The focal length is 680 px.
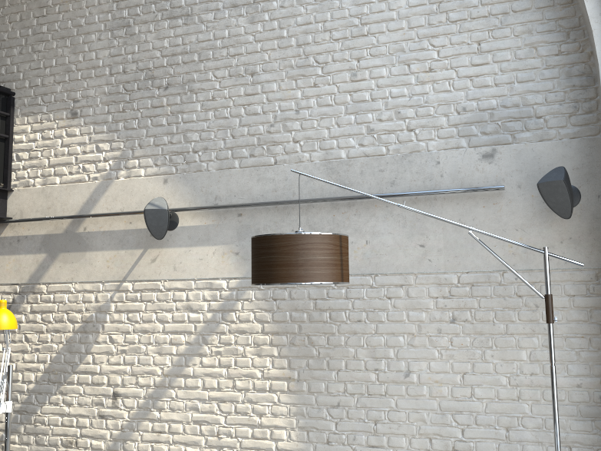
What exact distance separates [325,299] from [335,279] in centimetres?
92

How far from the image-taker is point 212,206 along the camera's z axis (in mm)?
4911

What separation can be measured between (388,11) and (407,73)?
47cm

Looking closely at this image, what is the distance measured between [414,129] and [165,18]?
222 cm

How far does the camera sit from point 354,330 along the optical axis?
448 cm

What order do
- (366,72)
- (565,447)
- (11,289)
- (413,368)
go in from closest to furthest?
(565,447), (413,368), (366,72), (11,289)

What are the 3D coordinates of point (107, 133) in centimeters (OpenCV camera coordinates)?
(-153, -73, 541)

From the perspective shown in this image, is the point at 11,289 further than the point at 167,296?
Yes

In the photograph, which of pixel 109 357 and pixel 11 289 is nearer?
pixel 109 357

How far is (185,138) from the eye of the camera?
5.12 meters

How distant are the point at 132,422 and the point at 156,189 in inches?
67.8

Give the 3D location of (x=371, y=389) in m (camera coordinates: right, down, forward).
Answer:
(0.46, 1.05, 4.40)

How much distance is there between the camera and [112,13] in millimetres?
5491

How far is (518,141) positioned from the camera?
416 cm

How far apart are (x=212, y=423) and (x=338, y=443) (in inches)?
36.7

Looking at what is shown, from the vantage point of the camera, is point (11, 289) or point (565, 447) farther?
point (11, 289)

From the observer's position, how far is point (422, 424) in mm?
4263

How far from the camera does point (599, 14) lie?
3709 millimetres

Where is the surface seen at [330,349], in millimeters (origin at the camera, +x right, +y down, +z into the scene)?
(200, 823, 4535)

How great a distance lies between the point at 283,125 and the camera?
189 inches

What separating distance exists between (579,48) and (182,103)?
9.29ft

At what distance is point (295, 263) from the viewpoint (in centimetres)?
361

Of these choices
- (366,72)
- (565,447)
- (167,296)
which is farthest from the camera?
(167,296)
